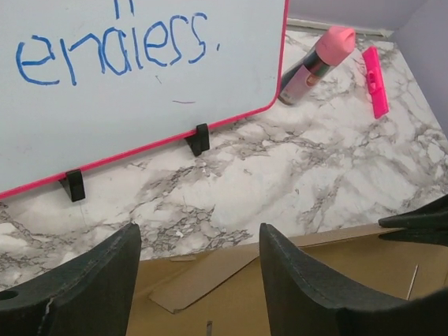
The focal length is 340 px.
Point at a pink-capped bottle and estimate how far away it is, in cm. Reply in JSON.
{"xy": [331, 50], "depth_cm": 42.9}
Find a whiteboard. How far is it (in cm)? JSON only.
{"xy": [36, 83], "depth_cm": 26.5}
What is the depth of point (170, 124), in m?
0.365
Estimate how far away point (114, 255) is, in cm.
10.6
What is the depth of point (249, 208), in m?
0.420
